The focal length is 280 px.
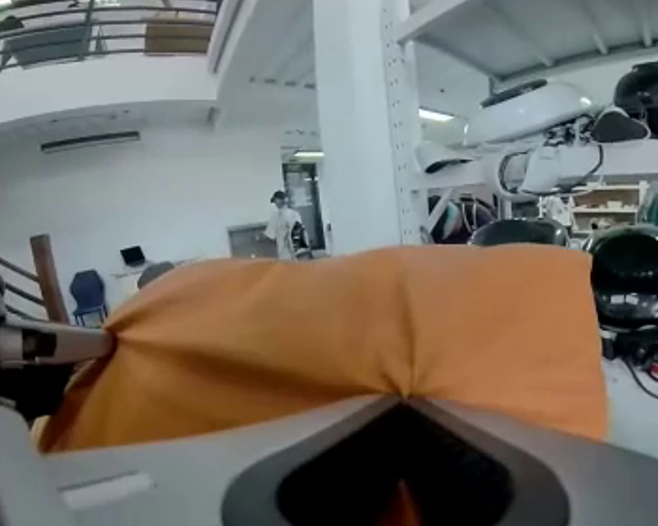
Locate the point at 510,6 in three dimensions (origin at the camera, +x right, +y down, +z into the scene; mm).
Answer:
(378, -612, 433)

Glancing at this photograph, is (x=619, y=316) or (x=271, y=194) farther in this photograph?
(x=271, y=194)

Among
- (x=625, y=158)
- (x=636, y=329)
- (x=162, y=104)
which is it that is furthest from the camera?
(x=162, y=104)

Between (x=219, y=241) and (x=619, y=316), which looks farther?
(x=219, y=241)

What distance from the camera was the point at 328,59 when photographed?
757mm

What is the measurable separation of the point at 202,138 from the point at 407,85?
3788 mm

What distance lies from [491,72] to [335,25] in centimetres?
61.4

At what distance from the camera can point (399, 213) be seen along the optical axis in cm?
75.8

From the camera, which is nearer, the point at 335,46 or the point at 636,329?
the point at 636,329

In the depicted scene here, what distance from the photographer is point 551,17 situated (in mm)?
439

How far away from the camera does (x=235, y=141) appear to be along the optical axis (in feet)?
12.845

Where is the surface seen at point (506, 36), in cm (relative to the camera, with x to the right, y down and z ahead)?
(46.7, -66.7, 57.7)

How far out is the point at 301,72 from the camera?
2.703 m

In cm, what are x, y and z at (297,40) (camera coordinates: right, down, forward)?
(-35.8, -186.4, 210.7)

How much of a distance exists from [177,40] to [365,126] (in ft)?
10.147

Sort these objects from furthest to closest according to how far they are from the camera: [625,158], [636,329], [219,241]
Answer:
[219,241]
[636,329]
[625,158]

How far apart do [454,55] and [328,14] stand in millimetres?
419

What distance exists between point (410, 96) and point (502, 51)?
0.398 meters

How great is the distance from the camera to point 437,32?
0.600 metres

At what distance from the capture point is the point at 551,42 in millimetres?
556

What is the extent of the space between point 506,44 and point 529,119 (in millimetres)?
437

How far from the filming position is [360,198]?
2.496 feet

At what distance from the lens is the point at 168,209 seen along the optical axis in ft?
11.913
